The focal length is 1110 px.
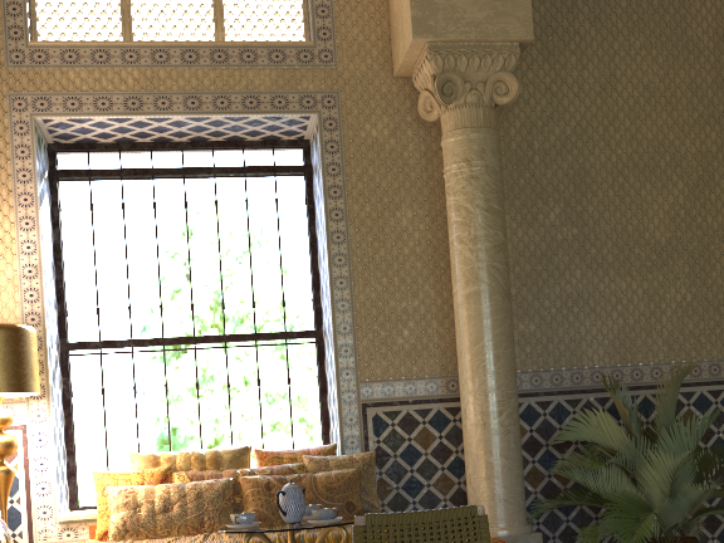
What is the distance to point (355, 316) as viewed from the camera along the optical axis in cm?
1159

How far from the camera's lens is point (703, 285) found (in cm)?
1217

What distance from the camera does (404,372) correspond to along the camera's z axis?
11569mm

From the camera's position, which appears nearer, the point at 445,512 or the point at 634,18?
the point at 445,512

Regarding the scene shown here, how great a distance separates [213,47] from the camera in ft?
38.8

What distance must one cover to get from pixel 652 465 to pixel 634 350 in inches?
90.1

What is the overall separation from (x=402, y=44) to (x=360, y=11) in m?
0.91

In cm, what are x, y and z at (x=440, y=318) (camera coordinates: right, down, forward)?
(83, 50, 1171)

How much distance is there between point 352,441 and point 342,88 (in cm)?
368

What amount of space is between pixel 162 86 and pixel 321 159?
5.69 ft

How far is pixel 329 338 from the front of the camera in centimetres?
1181

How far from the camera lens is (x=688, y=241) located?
12210 mm

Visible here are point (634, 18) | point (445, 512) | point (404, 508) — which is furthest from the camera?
point (634, 18)

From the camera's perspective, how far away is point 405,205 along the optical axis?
38.9 ft

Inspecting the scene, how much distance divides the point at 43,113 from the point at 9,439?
3.35m

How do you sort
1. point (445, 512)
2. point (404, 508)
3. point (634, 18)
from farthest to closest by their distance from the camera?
point (634, 18) → point (404, 508) → point (445, 512)

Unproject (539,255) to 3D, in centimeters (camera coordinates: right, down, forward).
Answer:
(191, -17, 1196)

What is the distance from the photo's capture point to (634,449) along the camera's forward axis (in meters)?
10.1

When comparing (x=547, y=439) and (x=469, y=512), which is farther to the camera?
(x=547, y=439)

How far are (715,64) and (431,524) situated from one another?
9144 mm

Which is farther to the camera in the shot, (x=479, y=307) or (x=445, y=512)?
(x=479, y=307)

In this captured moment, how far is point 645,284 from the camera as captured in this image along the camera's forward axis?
39.6 ft

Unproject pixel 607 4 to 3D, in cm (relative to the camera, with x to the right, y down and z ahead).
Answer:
(271, -292, 1253)
